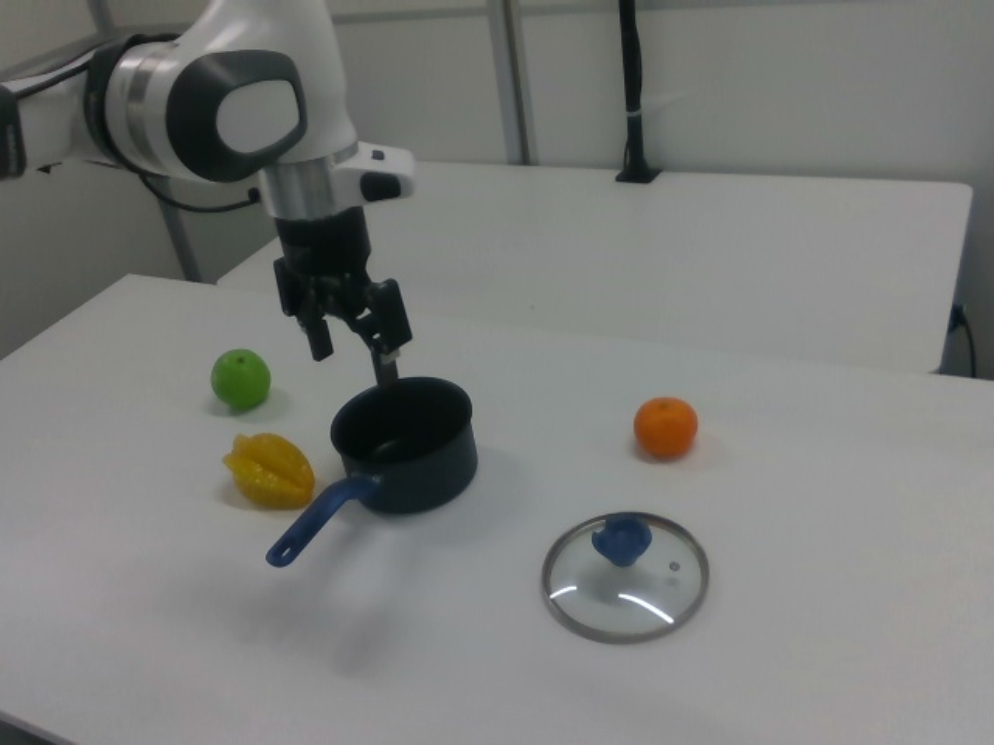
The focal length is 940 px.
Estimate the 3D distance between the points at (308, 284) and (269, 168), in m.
0.13
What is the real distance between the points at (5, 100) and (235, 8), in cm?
16.9
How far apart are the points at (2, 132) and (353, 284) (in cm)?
28.4
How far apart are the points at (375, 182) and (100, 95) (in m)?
0.21
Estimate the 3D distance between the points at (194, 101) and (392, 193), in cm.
18.1
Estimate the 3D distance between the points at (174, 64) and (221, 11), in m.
0.06
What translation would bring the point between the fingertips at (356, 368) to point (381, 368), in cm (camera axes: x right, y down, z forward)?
2.9, 0.0, -4.5
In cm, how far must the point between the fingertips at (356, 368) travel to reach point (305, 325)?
6.3
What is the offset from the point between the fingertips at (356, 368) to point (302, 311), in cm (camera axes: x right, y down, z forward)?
-4.7, -5.3, -1.8
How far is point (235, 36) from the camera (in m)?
0.67
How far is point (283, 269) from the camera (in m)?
0.86
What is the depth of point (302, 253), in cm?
78.8
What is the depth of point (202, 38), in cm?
66.1
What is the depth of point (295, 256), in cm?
79.4
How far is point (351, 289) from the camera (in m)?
0.81
